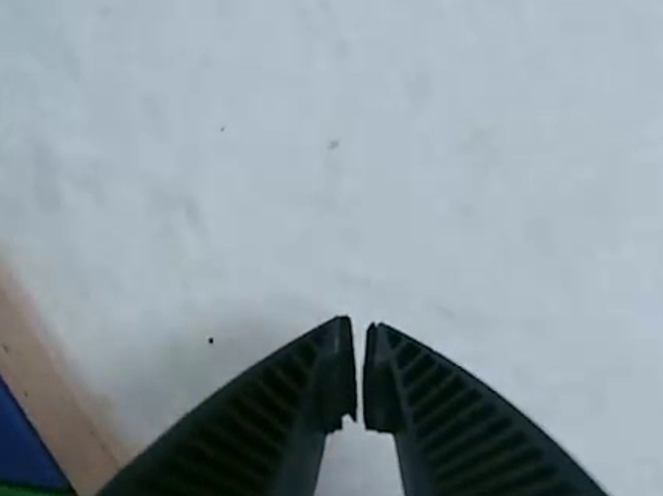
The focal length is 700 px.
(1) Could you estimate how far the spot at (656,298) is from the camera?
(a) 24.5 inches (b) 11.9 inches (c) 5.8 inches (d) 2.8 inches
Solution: c
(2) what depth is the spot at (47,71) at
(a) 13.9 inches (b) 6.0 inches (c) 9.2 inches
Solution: b
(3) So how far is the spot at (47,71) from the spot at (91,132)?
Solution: 0.6 inches.
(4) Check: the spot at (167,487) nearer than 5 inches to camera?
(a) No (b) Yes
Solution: b
